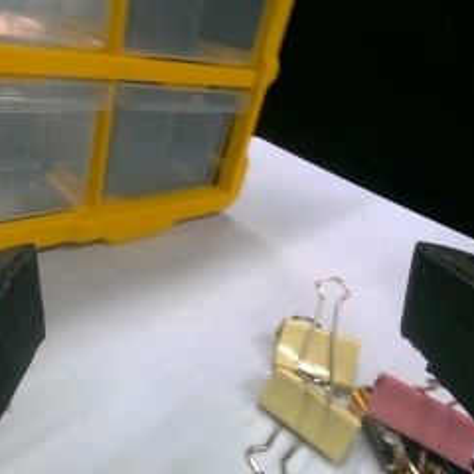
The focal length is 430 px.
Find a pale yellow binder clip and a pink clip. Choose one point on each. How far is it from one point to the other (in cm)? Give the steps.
Pale yellow binder clip: pixel (309, 399), depth ≈ 18.6 cm
Pink clip: pixel (405, 409), depth ≈ 18.1 cm
Gap in the image plane ≈ 4.0 cm
Depth gap = 18.6 - 18.1 = 0.5 cm
Distance = √(gap in the image plane² + depth gap²) = √(4.0² + 0.5²) = 4.0 cm
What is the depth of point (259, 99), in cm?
31.9
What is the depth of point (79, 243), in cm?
28.3
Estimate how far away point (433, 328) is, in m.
0.09
